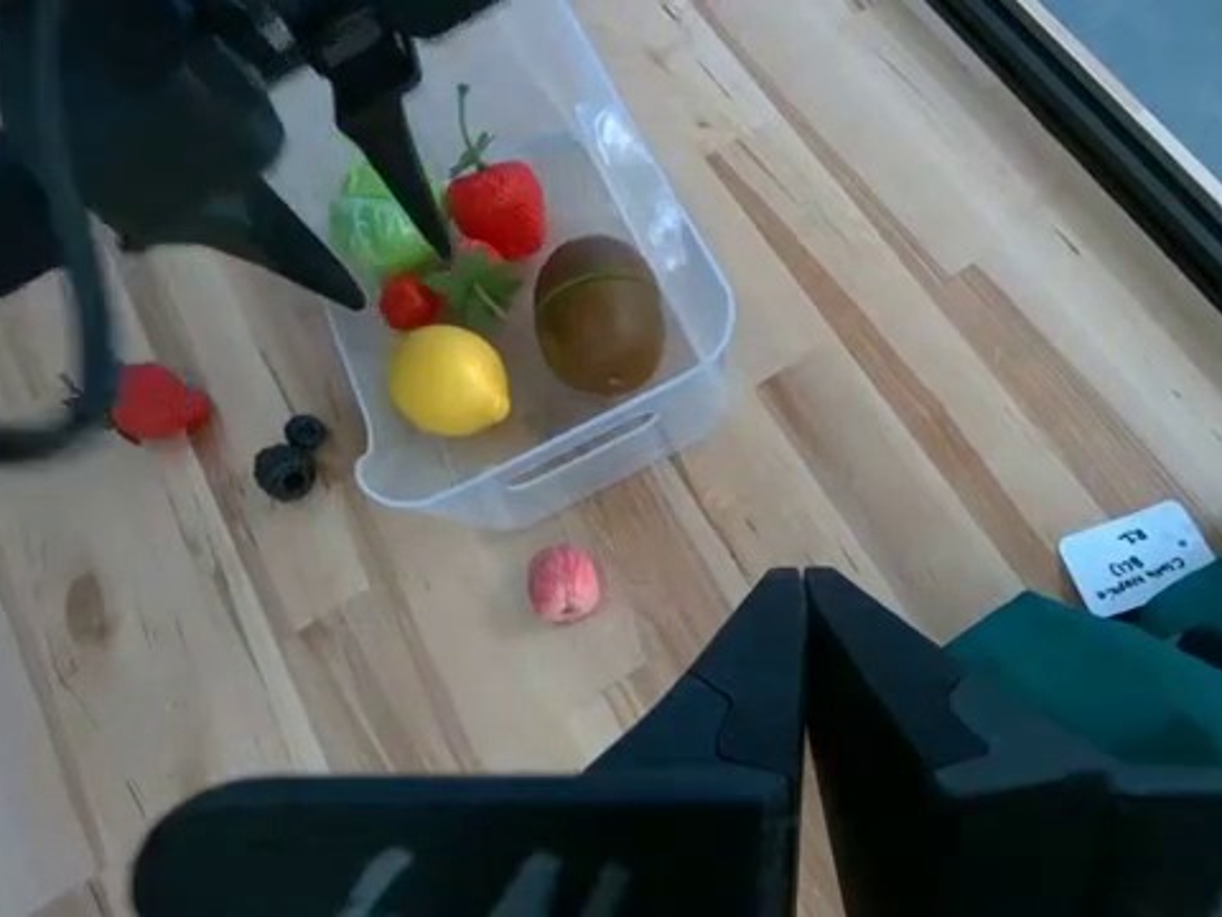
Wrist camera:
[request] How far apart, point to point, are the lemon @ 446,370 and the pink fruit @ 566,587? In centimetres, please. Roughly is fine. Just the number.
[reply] 10
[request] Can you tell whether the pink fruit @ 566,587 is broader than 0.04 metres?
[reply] no
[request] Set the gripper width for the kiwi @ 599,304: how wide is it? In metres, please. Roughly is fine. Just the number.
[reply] 0.05
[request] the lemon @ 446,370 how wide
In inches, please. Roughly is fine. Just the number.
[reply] 2
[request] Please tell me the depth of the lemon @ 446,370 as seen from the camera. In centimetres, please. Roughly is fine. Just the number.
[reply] 34
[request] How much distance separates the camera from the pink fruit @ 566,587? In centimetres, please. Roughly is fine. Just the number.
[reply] 33
